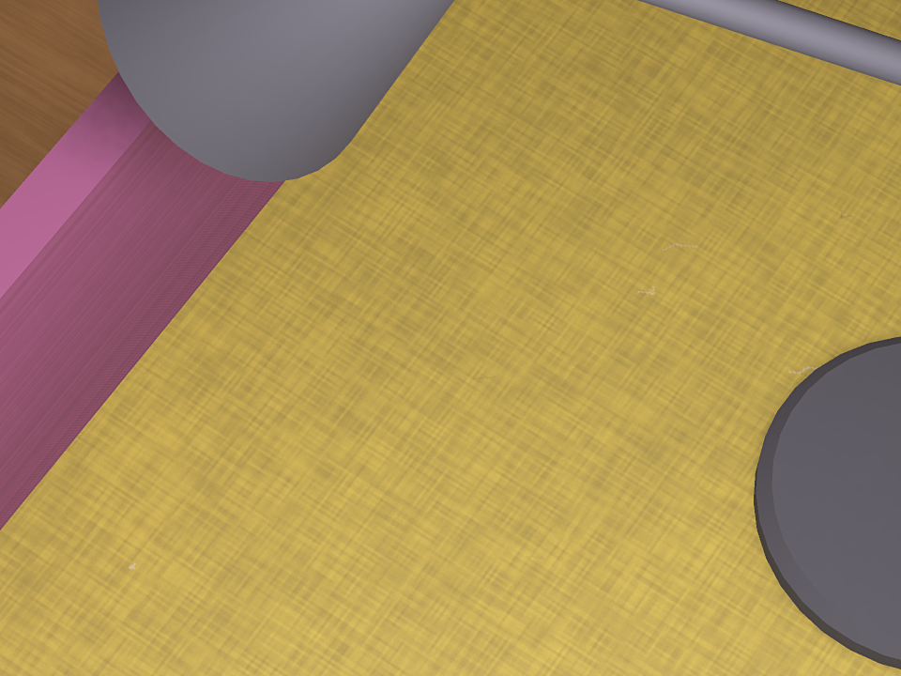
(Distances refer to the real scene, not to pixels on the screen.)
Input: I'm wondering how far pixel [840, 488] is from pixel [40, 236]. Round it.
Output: 0.30 m
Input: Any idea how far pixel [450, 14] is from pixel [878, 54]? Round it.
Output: 0.36 m
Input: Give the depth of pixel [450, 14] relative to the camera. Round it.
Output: 1.19 m
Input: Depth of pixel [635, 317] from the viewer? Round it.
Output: 1.13 m
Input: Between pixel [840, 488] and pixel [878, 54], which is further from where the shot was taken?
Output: Pixel [840, 488]
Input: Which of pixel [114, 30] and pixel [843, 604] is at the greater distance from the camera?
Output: Pixel [843, 604]
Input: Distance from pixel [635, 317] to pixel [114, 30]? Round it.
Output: 0.32 m
